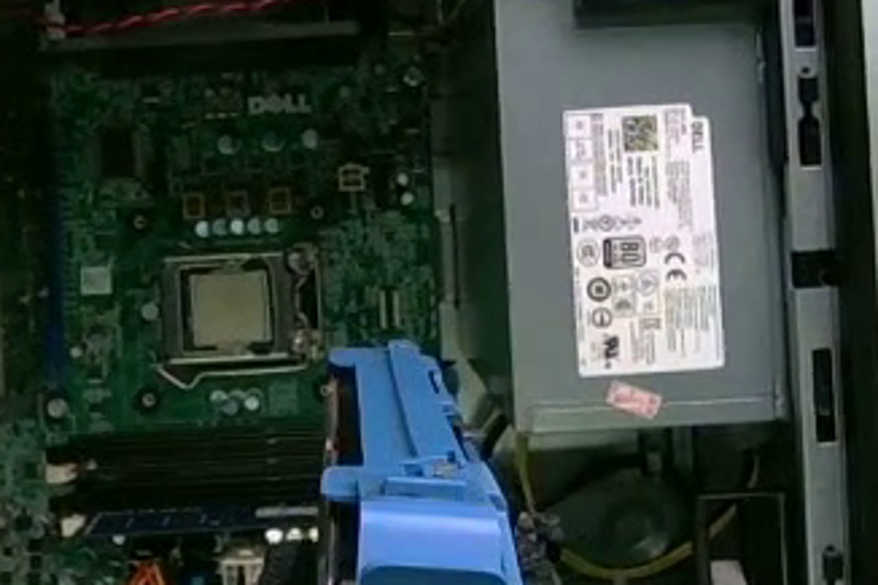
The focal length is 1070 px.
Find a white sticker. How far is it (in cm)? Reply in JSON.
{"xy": [642, 176], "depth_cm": 30.9}
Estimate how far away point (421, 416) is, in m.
0.183
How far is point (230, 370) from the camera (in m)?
0.445
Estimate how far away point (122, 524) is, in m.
0.429
